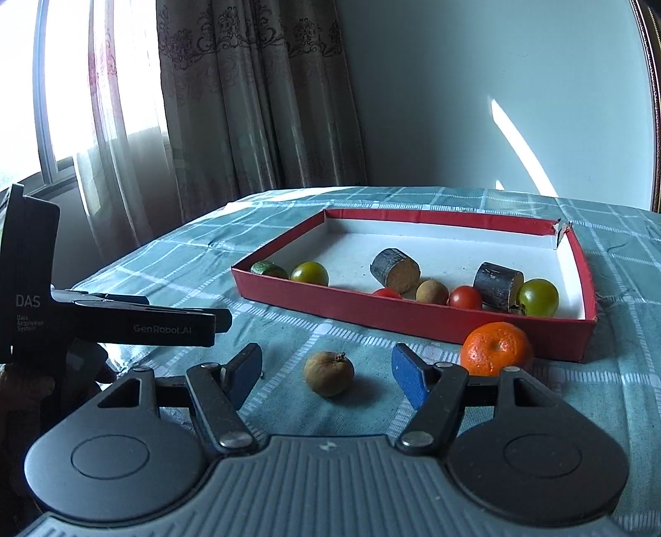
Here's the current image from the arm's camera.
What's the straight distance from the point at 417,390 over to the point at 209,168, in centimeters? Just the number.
106.4

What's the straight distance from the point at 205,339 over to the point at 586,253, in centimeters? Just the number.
39.9

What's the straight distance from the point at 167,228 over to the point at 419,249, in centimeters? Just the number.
85.2

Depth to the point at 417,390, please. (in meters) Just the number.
0.095

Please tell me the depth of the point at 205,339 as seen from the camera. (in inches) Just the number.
6.5

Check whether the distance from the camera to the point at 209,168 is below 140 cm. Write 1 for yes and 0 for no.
1

